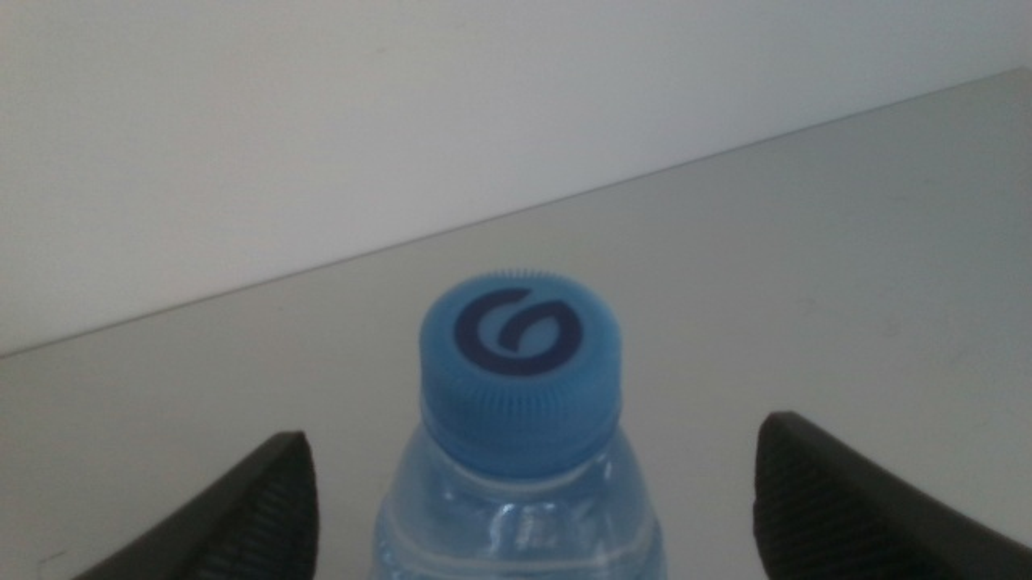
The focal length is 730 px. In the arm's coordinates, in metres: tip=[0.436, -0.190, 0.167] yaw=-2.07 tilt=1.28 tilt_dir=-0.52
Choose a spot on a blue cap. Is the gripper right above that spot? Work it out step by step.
Blue cap: pixel (521, 369)
Where the gripper would land: below the image
Error right in the image ≈ 0.009 m
Error up in the image ≈ 0.168 m
Image right, in the arm's axes = (cos(yaw), sin(yaw)) = (cos(-2.07), sin(-2.07)) = (-0.479, -0.878)
Image up, in the arm's axes = (-sin(yaw), cos(yaw)) = (0.878, -0.479)
Move = error right × image right + error up × image up = 0.009 × (-0.479, -0.878) + 0.168 × (0.878, -0.479) = (0.143, -0.088) m
New position = tip + move = (0.436, -0.190) + (0.143, -0.088) = (0.579, -0.278) m
Length of the move = √(0.143² + (-0.088)²) = 0.168 m
Lined up (within 0.02 m)? 0.168 ≥ 0.02, so no
